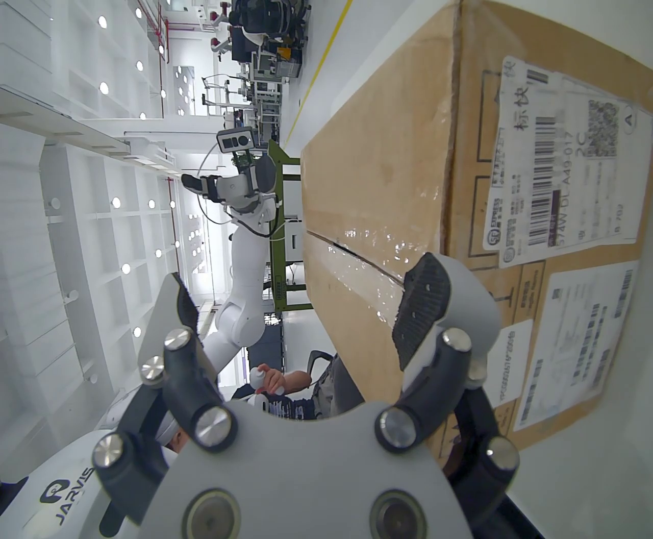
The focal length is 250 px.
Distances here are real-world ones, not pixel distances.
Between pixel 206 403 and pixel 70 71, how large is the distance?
5.76 metres

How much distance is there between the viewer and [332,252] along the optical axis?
251mm

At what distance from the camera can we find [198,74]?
18.385 ft

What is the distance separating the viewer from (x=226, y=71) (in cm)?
519.7

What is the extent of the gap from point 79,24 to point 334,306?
6.21 m

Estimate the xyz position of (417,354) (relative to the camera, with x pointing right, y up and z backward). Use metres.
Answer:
(0.033, -0.031, -0.077)

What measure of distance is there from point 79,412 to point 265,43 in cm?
653.8

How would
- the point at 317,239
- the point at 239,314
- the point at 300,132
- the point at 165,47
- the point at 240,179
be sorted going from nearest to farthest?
the point at 317,239 → the point at 240,179 → the point at 239,314 → the point at 300,132 → the point at 165,47

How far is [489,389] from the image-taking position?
0.378 ft

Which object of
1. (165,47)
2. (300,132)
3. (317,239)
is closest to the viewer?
(317,239)

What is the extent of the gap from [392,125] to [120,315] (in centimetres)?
620.7

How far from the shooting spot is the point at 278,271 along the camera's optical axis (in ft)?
3.24

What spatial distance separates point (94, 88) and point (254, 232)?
18.904 feet

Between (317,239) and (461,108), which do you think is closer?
(461,108)

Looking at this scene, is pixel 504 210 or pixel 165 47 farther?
pixel 165 47

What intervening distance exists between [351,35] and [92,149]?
4799 mm

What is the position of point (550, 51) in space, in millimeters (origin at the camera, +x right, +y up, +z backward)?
(90, 80, -80)

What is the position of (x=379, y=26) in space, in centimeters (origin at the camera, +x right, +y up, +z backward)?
(40.5, 147.8, -144.0)

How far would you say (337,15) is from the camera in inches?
80.65

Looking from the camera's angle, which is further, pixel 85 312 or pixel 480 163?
pixel 85 312

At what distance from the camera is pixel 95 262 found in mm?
4210

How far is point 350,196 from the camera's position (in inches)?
7.58

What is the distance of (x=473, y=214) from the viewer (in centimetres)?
9.0
